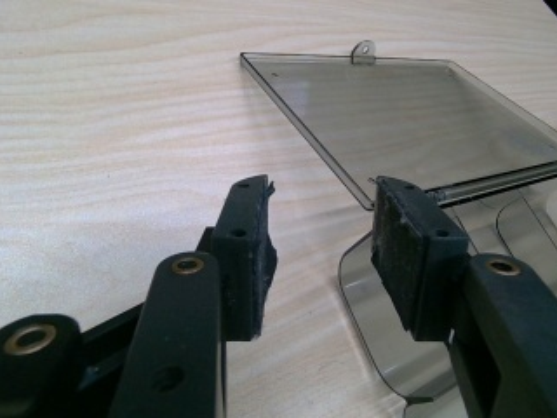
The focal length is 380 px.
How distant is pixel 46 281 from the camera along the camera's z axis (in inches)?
5.12

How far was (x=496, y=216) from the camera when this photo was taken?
0.226 meters

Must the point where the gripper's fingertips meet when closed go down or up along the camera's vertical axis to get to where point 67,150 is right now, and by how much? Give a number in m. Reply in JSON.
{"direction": "up", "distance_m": 0.025}

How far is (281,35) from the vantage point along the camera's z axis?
0.776 ft

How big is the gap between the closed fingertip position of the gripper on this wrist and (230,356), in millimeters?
67

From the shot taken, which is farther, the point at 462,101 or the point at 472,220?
the point at 462,101

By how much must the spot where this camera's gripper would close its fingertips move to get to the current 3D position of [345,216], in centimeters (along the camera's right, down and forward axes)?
(1.8, 0.2, 7.6)

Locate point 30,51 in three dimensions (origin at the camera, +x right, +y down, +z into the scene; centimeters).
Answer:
(-10.8, -6.9, 16.9)

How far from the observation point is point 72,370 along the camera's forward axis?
59mm

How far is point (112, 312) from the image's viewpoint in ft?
0.434

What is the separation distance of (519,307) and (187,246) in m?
0.119

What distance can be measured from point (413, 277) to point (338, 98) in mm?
168

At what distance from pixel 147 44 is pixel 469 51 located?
27.3 centimetres

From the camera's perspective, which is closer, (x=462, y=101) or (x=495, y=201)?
(x=495, y=201)

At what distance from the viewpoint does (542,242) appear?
9.11 inches

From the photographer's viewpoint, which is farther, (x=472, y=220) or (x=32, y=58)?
(x=472, y=220)

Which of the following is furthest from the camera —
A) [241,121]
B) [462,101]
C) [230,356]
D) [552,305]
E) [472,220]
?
[462,101]

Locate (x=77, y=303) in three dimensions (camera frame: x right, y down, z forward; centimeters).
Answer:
(-6.8, 3.2, 13.0)

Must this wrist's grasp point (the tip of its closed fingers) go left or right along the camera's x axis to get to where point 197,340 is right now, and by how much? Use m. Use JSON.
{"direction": "left", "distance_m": 0.028}

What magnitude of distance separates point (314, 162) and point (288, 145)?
0.053 ft

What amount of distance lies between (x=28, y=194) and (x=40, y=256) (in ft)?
0.082

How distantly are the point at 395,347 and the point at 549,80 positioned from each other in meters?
0.344

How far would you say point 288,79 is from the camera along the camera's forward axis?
220 millimetres

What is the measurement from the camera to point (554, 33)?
0.422 meters

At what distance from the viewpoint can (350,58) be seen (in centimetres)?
25.2

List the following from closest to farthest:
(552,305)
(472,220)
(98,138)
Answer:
(552,305) < (98,138) < (472,220)

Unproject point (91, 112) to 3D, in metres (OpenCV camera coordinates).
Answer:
(-0.080, -0.041, 0.165)
